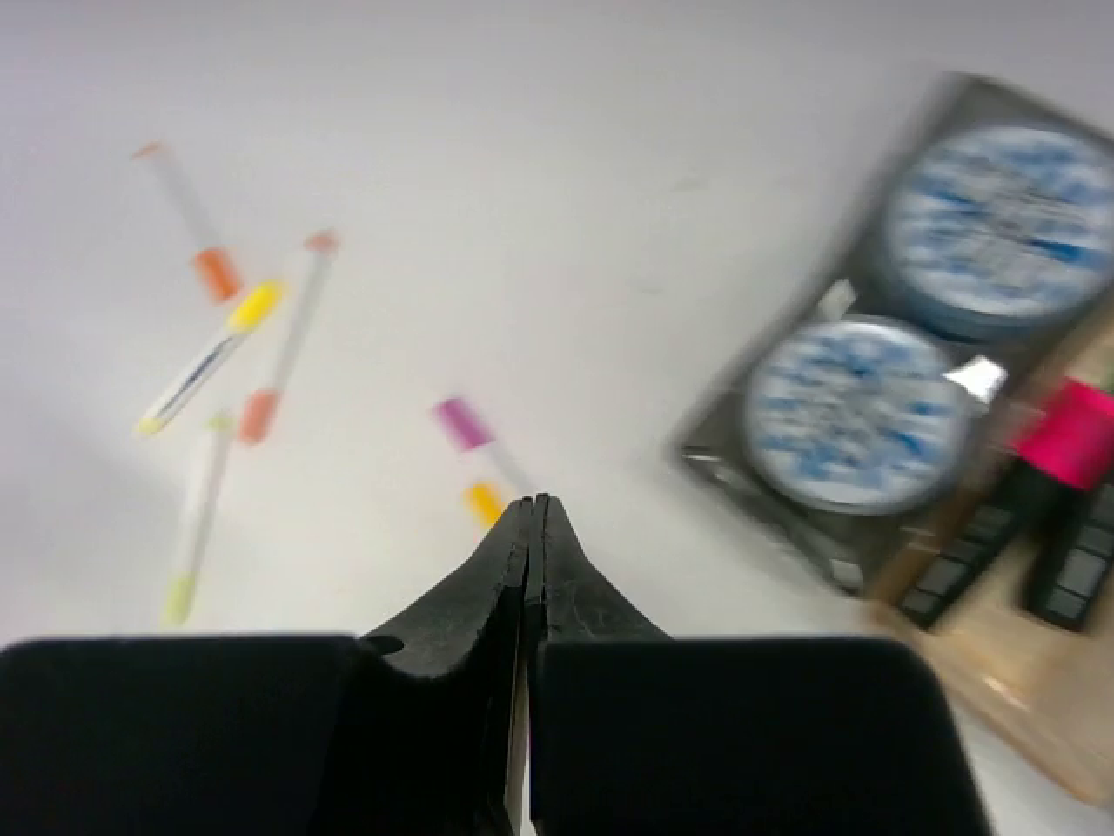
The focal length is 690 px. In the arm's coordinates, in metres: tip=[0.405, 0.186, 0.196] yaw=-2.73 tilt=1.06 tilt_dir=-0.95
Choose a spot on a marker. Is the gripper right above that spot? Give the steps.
Marker: at (265, 296)
Going straight down, the gripper lands at: (683, 517)
Gap right in the picture ≈ -0.234 m
Gap up in the picture ≈ 0.128 m
Picture right, in the arm's axes = (cos(yaw), sin(yaw)) = (cos(-2.73), sin(-2.73)) = (-0.916, -0.400)
Picture up, in the arm's axes = (-sin(yaw), cos(yaw)) = (0.400, -0.916)
Move = gap right · picture right + gap up · picture up = -0.234 · (-0.916, -0.400) + 0.128 · (0.400, -0.916) = (0.266, -0.024) m
New position = tip + move = (0.405, 0.186) + (0.266, -0.024) = (0.671, 0.162) m
Distance to move = √(0.266² + (-0.024)²) = 0.267 m
Lined up (within 0.02 m)? 0.267 ≥ 0.02, so no
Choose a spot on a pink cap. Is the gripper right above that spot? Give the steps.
Pink cap: at (1069, 444)
Going straight down, the gripper lands at: (683, 517)
Gap right in the picture ≈ 0.139 m
Gap up in the picture ≈ 0.022 m
Picture right, in the arm's axes = (cos(yaw), sin(yaw)) = (cos(-2.73), sin(-2.73)) = (-0.916, -0.400)
Picture up, in the arm's axes = (-sin(yaw), cos(yaw)) = (0.400, -0.916)
Move = gap right · picture right + gap up · picture up = 0.139 · (-0.916, -0.400) + 0.022 · (0.400, -0.916) = (-0.119, -0.076) m
New position = tip + move = (0.405, 0.186) + (-0.119, -0.076) = (0.286, 0.110) m
Distance to move = √((-0.119)² + (-0.076)²) = 0.141 m
Lined up (within 0.02 m)? 0.141 ≥ 0.02, so no
